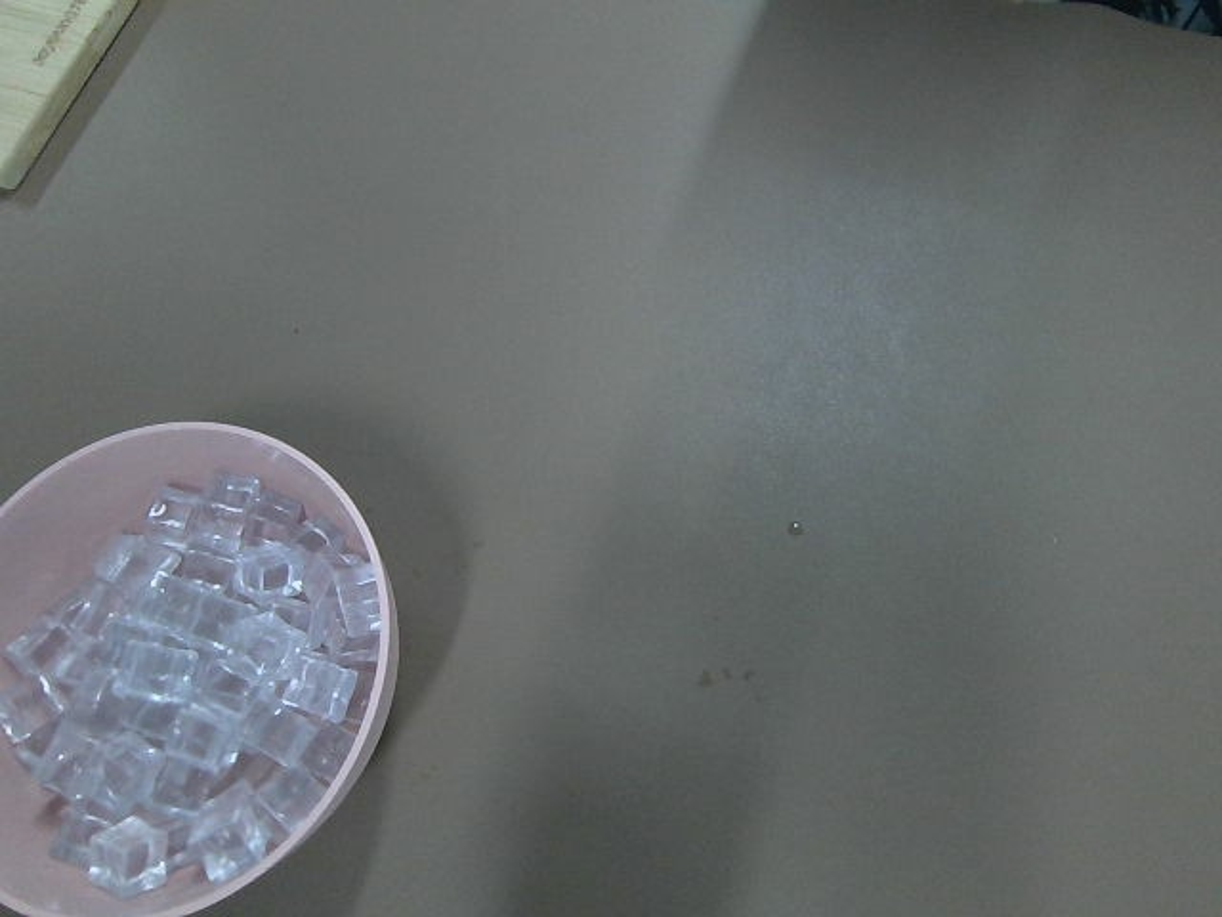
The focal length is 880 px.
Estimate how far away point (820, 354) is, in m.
0.480
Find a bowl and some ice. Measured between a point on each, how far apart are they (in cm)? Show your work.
Bowl: at (90, 497), depth ≈ 40.4 cm
Ice: at (125, 851), depth ≈ 35.7 cm
Offset in the image plane ≈ 14.7 cm
Depth offset = 40.4 − 35.7 = 4.7 cm
Straight-line distance = √(offset in the image plane² + depth offset²) = √(14.7² + 4.7²) = 15.4 cm
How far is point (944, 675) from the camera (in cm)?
41.7
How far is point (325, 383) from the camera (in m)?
0.499
